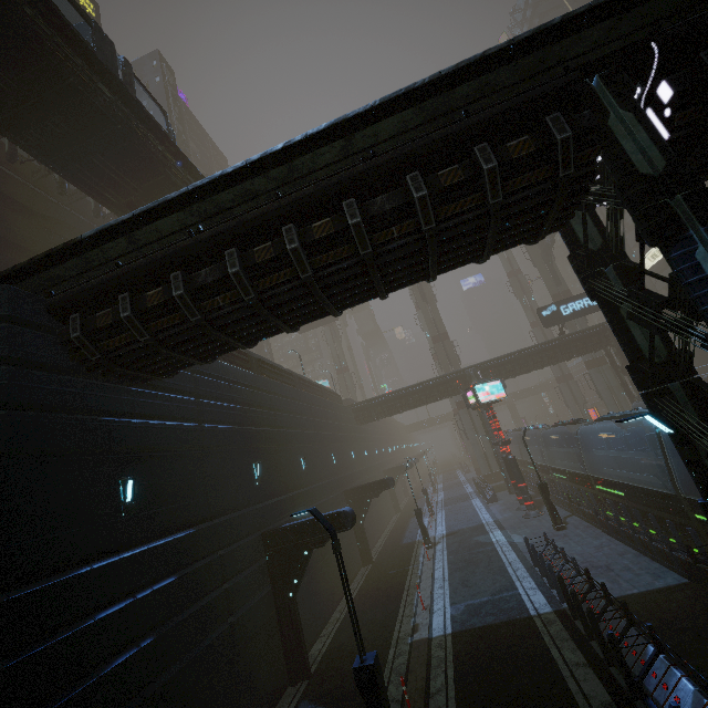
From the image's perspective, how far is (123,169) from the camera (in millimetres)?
17844

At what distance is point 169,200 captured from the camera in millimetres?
6992

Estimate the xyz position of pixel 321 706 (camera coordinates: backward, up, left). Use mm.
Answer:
(-10562, -10513, 974)

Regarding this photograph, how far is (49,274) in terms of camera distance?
7938mm

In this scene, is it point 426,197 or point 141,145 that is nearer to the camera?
point 426,197

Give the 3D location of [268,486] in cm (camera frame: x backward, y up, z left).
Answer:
(-1564, -584, 379)

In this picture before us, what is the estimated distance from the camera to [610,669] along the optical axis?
865 centimetres

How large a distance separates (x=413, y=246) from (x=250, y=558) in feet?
38.3

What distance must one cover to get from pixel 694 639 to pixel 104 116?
26852 mm

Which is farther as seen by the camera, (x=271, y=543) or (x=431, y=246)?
(x=271, y=543)

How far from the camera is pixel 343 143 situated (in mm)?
6867

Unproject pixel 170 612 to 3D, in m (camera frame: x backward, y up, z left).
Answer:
(-8.67, -6.33, 4.48)

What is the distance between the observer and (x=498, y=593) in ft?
46.9

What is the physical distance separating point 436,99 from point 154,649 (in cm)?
1292

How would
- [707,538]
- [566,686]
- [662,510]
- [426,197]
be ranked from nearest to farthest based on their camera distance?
[426,197]
[566,686]
[707,538]
[662,510]

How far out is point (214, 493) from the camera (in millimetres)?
12000

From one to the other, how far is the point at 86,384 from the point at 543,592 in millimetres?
16585

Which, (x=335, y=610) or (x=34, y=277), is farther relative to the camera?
(x=335, y=610)

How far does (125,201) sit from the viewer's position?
755 inches

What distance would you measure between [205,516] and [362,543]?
1580cm

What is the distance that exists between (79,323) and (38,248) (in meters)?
18.5

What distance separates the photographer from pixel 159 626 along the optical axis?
851 centimetres

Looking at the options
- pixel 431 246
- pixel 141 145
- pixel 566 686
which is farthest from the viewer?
pixel 141 145
